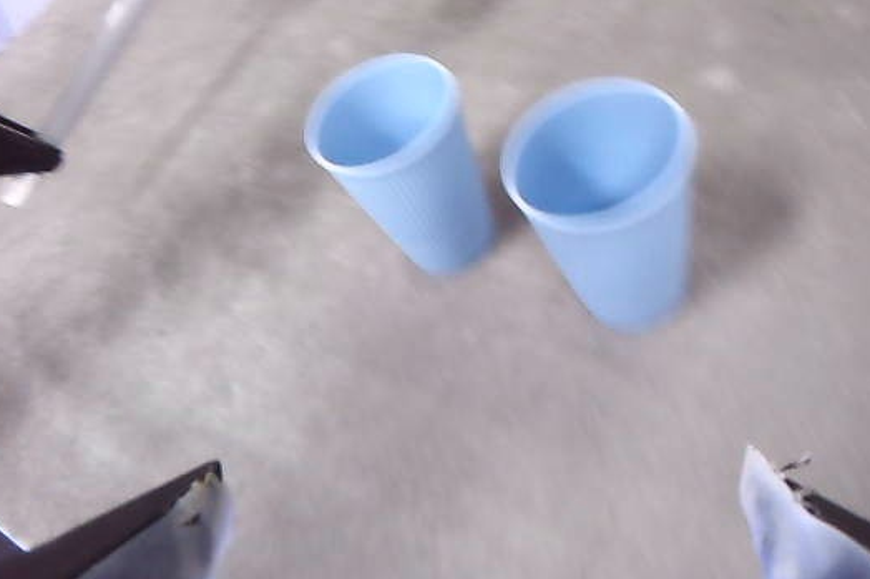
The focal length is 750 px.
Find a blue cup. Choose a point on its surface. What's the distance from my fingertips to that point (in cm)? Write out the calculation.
Where the fingertips would meet: pixel (494, 483), depth ≈ 13.4 cm
Blue cup: pixel (598, 163), depth ≈ 37.8 cm
Ahead = object depth - fingertip depth = 37.8 - 13.4 = 24.4 cm
Right of the fingertips ≈ 5.2 cm
Down from the fingertips ≈ -11.5 cm
Total distance = √(ahead² + right² + down²) = √(24.4² + 5.2² + (-11.5)²) = 27.5 cm
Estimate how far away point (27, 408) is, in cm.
51.7
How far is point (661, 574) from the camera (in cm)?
33.4
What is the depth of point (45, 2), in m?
0.86
